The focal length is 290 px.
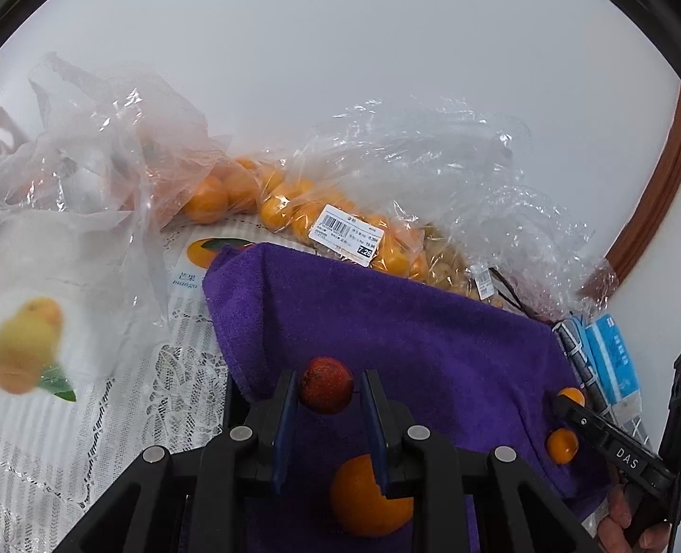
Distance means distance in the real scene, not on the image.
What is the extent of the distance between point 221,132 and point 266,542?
0.338 meters

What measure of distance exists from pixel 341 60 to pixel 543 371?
38.0 cm

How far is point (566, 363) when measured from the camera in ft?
0.781

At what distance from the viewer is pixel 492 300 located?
0.925 ft

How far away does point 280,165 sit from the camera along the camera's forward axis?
0.842 ft

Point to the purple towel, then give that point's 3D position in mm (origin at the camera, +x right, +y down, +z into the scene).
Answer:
[409,335], at (52, 44, 210)

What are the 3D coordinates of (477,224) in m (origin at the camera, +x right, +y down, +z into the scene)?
(0.162, -0.064, 0.314)

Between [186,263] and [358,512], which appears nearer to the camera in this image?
[358,512]

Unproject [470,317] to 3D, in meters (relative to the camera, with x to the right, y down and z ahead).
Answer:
(0.112, 0.033, 0.230)

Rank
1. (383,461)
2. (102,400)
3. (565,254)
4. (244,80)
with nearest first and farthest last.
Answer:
(383,461) < (102,400) < (244,80) < (565,254)

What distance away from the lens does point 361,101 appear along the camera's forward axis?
0.876 feet

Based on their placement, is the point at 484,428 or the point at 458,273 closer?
the point at 484,428

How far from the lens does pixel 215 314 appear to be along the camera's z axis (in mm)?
132

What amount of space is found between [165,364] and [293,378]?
0.076 metres

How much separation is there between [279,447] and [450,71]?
0.364 metres

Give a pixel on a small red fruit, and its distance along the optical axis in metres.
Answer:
(325, 384), 0.106 metres

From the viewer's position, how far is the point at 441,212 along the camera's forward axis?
12.07 inches

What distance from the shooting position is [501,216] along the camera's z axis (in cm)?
32.9

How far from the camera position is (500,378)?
0.216 metres
